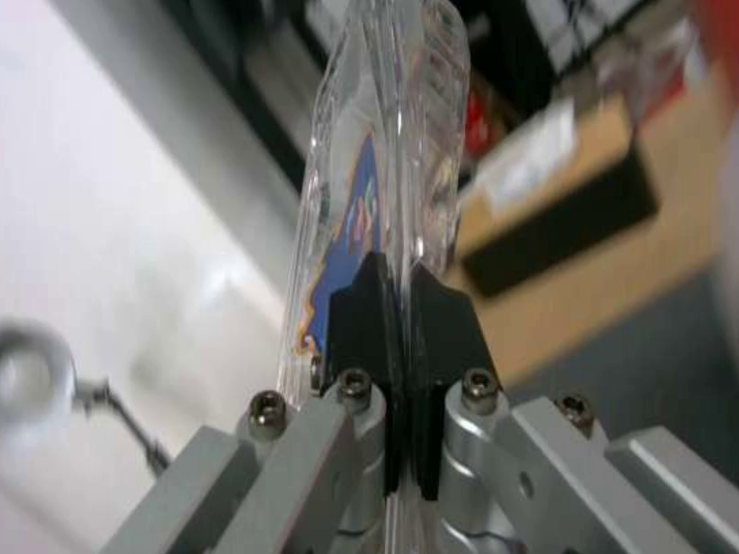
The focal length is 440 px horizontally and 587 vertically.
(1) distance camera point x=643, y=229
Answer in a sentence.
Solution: The z-distance from the camera to point x=643, y=229 is 532 millimeters.
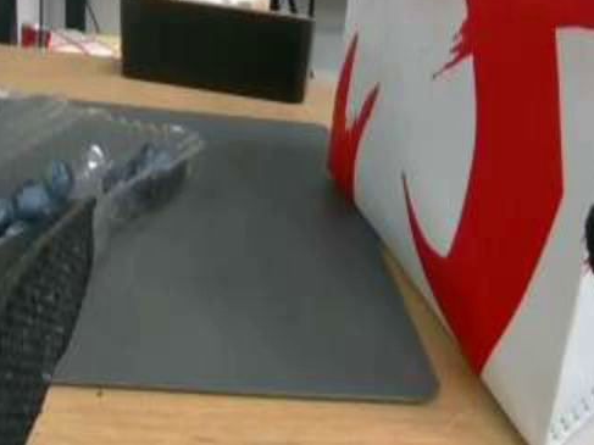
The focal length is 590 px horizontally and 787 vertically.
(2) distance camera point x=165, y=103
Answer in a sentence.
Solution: The z-distance from the camera to point x=165, y=103 is 633 millimeters.
